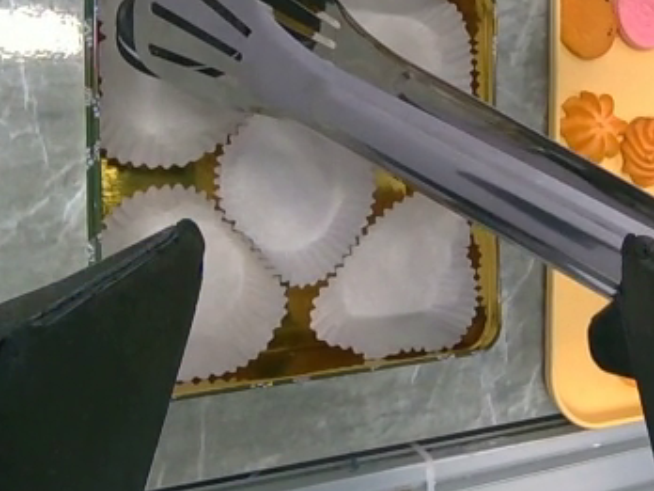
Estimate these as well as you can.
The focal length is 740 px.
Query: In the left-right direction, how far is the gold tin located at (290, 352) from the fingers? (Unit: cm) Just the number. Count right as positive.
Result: -5.8
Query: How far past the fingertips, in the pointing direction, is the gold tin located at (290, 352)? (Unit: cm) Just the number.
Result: 5.6
